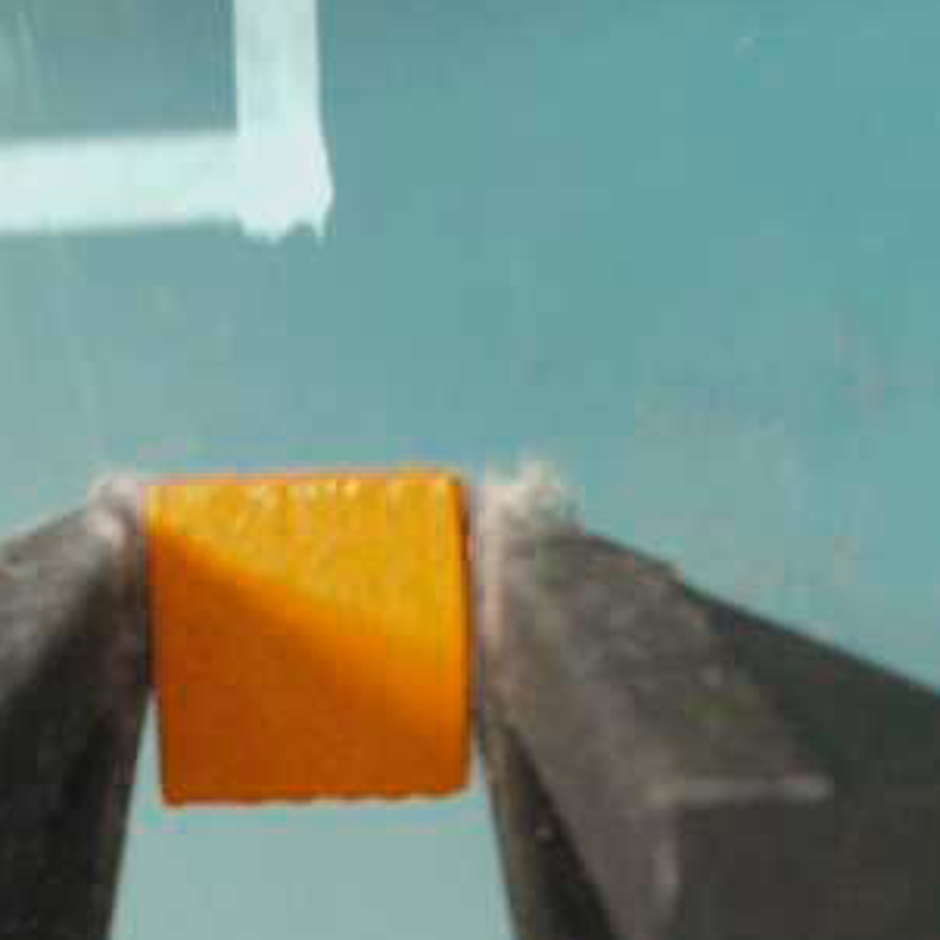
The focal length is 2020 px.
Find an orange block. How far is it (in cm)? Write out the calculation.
Pixel: (309, 636)
Edges: (305, 473), (317, 802)
Size in pixels = √((317 - 305)² + (802 - 473)²) = 329 px
Real size ≈ 2.3 cm
Depth = focal length · real size / size in pixels = 2020 · 2.3 / 329 = 14.1 cm
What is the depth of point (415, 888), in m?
0.292
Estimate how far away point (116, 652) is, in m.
0.137
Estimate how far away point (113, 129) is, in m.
0.288
